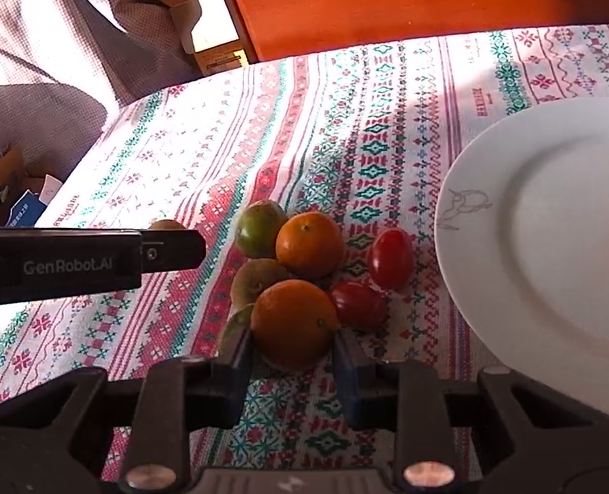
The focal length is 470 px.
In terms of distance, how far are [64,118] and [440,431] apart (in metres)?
0.638

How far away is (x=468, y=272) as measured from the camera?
0.191 metres

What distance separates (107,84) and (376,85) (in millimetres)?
371

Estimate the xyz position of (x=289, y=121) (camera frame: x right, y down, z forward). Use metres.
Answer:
(-0.011, -0.092, 0.340)

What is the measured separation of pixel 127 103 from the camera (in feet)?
1.844

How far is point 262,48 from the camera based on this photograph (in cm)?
41.3

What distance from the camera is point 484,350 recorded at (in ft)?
0.571

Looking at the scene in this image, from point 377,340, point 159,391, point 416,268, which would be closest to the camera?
point 159,391

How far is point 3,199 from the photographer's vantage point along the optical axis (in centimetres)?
56.5

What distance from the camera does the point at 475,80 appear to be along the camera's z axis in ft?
1.015

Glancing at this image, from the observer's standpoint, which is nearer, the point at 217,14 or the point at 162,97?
the point at 162,97

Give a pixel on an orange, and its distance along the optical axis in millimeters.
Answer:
[294, 323], 135 millimeters

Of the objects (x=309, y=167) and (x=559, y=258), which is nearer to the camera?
(x=559, y=258)

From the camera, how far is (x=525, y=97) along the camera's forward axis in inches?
11.04

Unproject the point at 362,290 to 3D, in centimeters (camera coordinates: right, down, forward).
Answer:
(2.5, 1.8, 19.9)

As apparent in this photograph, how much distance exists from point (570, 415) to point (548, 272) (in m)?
0.135

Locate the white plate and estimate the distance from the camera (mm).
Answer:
(517, 244), 202 mm

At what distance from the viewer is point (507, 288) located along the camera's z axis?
18.3cm

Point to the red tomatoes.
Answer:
[390,258]

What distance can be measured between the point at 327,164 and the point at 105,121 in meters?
0.418
